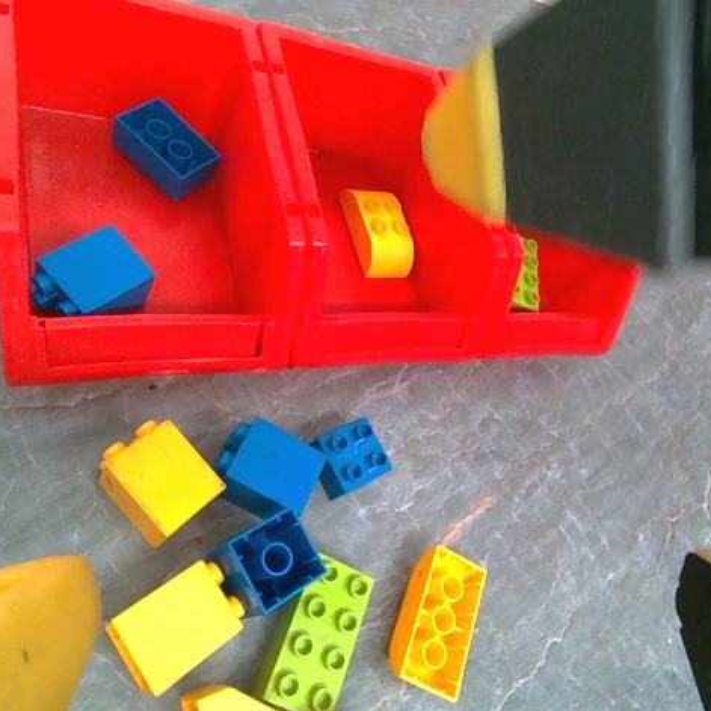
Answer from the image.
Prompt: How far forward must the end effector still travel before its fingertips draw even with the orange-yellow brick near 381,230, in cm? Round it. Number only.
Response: 30

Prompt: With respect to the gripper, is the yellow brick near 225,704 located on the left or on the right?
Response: left

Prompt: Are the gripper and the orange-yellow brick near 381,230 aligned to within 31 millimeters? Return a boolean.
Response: True

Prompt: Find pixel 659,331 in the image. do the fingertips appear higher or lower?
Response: Lower

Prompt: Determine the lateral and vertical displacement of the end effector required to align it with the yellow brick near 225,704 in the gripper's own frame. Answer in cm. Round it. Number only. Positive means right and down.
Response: (-6, 14)

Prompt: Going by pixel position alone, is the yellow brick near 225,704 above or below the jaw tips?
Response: Below

